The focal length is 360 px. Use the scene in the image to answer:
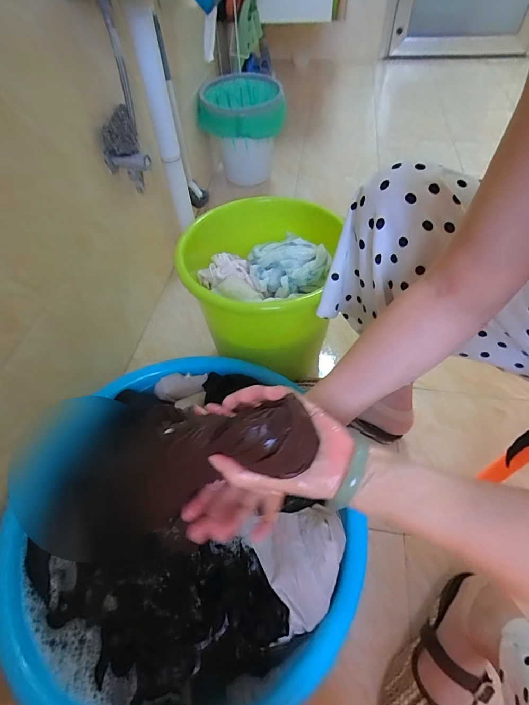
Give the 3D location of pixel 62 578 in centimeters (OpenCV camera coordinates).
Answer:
(-26.8, 29.9, 47.0)

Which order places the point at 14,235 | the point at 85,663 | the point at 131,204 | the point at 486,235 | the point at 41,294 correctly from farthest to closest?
the point at 131,204 → the point at 41,294 → the point at 14,235 → the point at 85,663 → the point at 486,235

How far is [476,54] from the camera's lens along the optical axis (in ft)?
6.293

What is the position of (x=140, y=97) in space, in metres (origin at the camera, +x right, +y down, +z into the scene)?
(-0.301, -0.617, 0.859)

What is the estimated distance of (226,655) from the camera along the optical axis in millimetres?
417

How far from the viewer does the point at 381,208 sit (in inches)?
16.51

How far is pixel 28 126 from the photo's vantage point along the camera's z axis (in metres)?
0.497

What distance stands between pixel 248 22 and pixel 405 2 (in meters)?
1.221

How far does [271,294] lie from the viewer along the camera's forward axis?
2.298ft

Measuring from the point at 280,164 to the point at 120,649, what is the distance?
1452 mm

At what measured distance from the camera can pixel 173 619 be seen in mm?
438

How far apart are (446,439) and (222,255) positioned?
587 mm

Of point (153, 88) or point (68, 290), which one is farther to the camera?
point (153, 88)

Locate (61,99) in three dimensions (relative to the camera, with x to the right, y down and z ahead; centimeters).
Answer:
(-39.1, -48.7, 68.4)

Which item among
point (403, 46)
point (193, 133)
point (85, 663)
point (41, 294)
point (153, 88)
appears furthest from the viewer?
point (403, 46)

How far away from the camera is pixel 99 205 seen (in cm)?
66.9

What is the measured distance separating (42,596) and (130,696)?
168 mm

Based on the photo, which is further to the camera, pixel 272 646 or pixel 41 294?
pixel 41 294

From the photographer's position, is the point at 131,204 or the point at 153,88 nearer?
the point at 131,204

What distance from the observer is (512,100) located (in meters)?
1.827

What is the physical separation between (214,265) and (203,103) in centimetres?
67.1

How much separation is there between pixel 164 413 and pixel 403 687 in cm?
49.2

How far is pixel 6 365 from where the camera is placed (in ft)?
1.663
